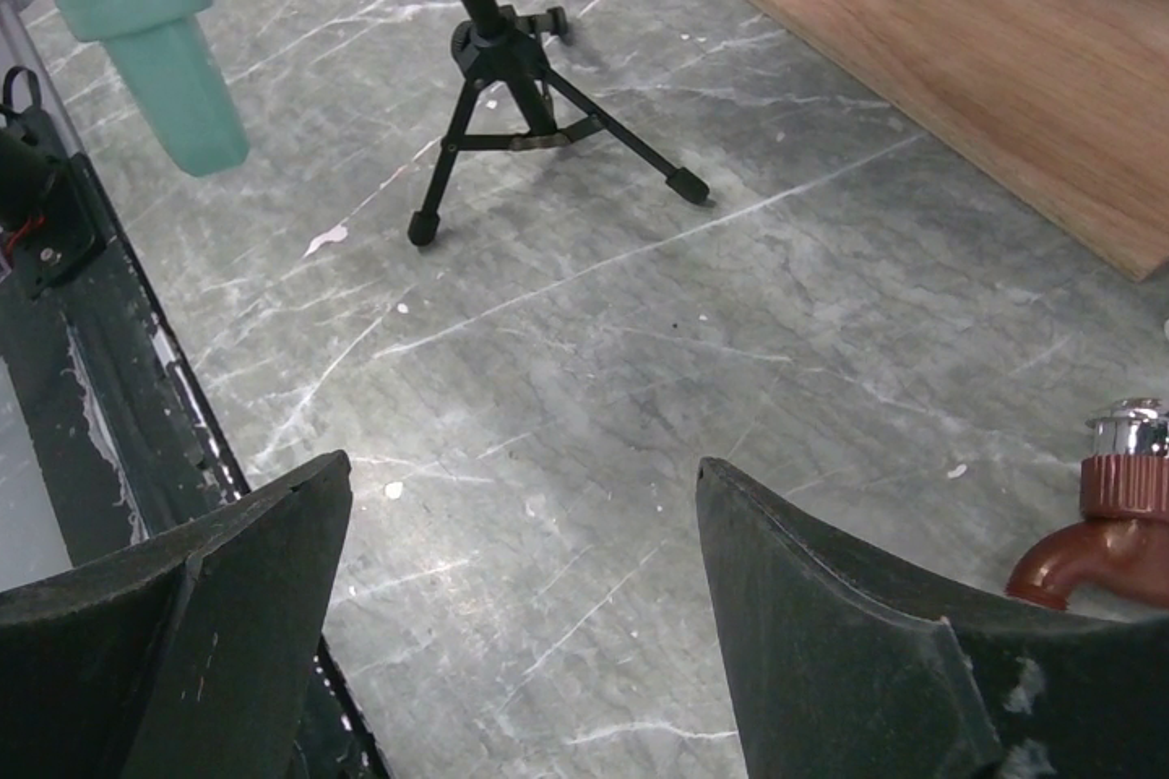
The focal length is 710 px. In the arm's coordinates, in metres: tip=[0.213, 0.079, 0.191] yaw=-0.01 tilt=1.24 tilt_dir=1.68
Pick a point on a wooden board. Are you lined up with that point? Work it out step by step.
Wooden board: pixel (1065, 88)
Going straight down, the gripper lands at: (669, 566)
Gap right in the picture ≈ 0.193 m
Gap up in the picture ≈ 0.202 m
Picture right, in the arm's axes = (cos(yaw), sin(yaw)) = (cos(-0.01), sin(-0.01)) = (1.000, -0.010)
Picture up, in the arm's axes = (-sin(yaw), cos(yaw)) = (0.010, 1.000)
Move = gap right · picture right + gap up · picture up = 0.193 · (1.000, -0.010) + 0.202 · (0.010, 1.000) = (0.195, 0.200) m
Target = tip + move = (0.213, 0.079) + (0.195, 0.200) = (0.408, 0.279) m
Length of the move = √(0.195² + 0.200²) = 0.279 m
Lined up (within 0.02 m)? 0.279 ≥ 0.02, so no
